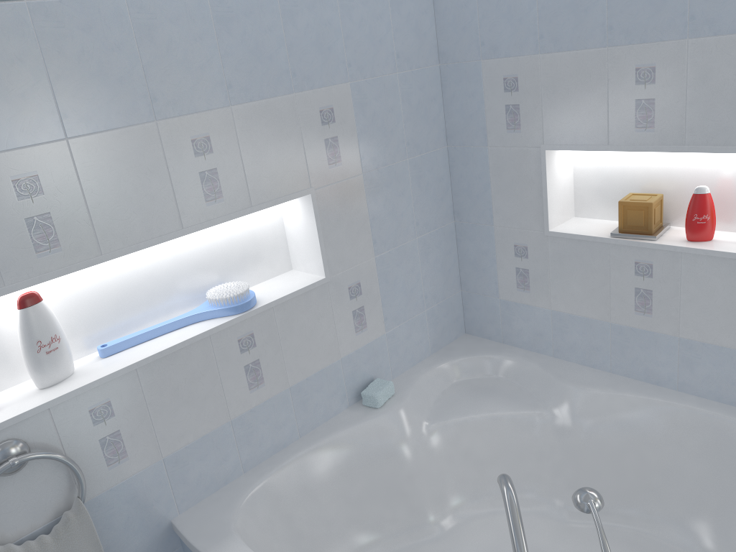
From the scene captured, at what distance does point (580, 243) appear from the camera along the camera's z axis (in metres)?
2.41

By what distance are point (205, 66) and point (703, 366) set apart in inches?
76.0

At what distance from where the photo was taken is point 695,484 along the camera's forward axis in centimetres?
221

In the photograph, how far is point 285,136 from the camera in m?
2.13

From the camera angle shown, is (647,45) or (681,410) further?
(681,410)

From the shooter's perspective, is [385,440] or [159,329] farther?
[385,440]

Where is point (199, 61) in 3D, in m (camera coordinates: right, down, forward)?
(-0.50, -0.63, 1.88)

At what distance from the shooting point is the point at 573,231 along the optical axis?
2.44m

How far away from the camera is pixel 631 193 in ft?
7.69

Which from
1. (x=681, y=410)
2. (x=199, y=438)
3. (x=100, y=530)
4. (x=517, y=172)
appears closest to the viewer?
(x=100, y=530)

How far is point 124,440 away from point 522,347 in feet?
5.48

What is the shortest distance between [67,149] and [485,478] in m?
1.89

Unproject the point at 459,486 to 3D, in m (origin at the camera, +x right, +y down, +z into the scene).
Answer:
(0.36, 0.83, 2.51)

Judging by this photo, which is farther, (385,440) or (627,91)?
(385,440)

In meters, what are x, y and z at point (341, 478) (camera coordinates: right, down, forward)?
(-0.10, 0.75, 2.36)

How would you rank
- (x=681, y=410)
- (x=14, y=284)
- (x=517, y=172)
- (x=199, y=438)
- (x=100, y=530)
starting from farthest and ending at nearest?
(x=517, y=172) → (x=681, y=410) → (x=199, y=438) → (x=100, y=530) → (x=14, y=284)

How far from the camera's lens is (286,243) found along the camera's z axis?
244 cm

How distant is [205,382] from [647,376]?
1615mm

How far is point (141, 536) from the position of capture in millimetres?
1987

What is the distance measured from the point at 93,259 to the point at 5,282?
0.22m

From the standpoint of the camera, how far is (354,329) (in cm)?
250

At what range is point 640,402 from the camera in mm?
2330

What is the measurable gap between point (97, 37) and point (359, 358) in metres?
1.46
